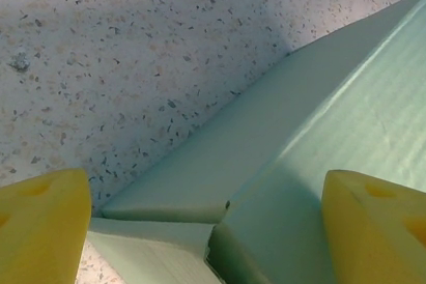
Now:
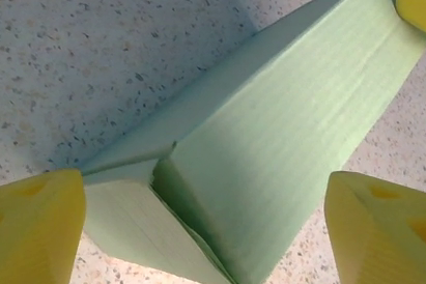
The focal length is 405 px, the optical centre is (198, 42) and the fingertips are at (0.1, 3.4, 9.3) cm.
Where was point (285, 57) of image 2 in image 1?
[342, 94]
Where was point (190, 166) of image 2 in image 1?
[246, 229]
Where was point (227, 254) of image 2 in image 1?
out of view
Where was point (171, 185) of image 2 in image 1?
[227, 255]
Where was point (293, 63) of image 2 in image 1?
[353, 99]
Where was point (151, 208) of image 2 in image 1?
[204, 279]
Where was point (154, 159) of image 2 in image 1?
[208, 224]
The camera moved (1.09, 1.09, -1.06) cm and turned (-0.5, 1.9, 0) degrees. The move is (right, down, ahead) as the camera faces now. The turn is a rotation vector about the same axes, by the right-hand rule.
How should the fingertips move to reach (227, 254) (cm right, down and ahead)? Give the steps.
Match in image 1: out of view, so can't triangulate
Depth by eye ≈ 9.4 cm
Right of the camera = (x - centre x) · depth / focal length = (227 - 198) · 9.4 / 405 = 0.7 cm
Down from the camera = (y - centre y) · depth / focal length = (254 - 42) · 9.4 / 405 = 4.9 cm
Offset = (right, down, depth) - fingertips = (0.7, 4.9, 9.4) - (0.1, 3.4, 9.3) = (0.6, 1.5, 0.1) cm
Between the fingers? maybe
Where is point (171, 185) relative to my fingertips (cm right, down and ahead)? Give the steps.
Match in image 1: (227, 255)
Lens distortion: small
Without the rotation = (227, 255) rotated by (0.5, -1.9, 0) degrees = (213, 250)
Parallax in y = 250 - 185 = 65 px
Pixels from centre = 250 - 42 = 208 px
Depth = (focal length · move down - pixels from centre · move ahead) / parallax = (405 · 1.09 - 208 · (-1.06)) / 65 = (441.45 - (-220.48)) / 65 = 661.93 / 65 = 10.2 cm
Right of the camera = (x - centre x) · depth / focal length = (171 - 198) · 10.2 / 405 = -0.7 cm
Down from the camera = (y - centre y) · depth / focal length = (185 - 42) · 10.2 / 405 = 3.6 cm
Offset = (right, down, depth) - fingertips = (-0.7, 3.6, 10.2) - (0.1, 3.4, 9.3) = (-0.8, 0.2, 0.9) cm
Between the fingers? maybe
